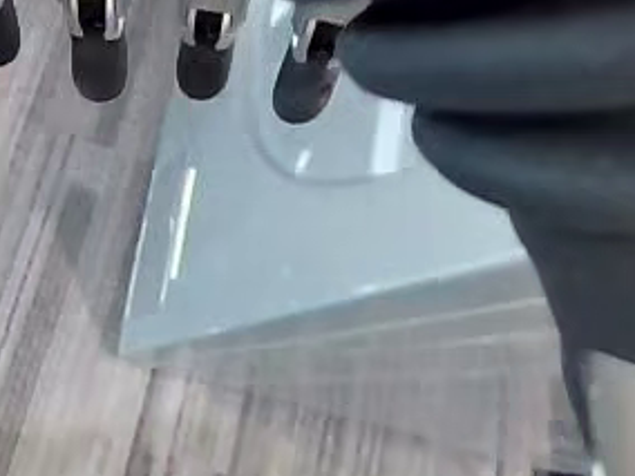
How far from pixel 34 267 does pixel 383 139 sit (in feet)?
1.464

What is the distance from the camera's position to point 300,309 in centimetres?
33.1

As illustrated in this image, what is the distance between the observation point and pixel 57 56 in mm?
666

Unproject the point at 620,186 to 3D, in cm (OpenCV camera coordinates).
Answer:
(2.8, -0.5, 6.6)

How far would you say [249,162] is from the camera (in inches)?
16.84

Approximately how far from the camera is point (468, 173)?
69mm

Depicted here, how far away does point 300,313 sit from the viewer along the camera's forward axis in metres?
0.339

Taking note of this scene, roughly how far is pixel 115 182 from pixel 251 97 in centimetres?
26.3

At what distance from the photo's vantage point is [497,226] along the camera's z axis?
0.223 meters

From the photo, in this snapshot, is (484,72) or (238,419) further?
(238,419)

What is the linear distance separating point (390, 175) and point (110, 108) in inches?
19.18

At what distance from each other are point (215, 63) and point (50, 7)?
605 mm

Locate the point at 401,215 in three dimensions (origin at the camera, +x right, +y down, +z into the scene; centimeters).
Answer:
(3.2, -0.9, 26.7)

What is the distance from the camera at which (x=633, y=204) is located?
0.217 feet

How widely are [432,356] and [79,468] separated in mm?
374

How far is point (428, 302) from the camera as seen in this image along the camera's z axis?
0.289 meters

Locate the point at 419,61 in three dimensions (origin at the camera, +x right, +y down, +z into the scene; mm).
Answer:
(9, -16, 61)

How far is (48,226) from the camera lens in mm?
631

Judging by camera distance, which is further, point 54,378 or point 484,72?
point 54,378

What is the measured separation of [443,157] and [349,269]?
22.3 cm
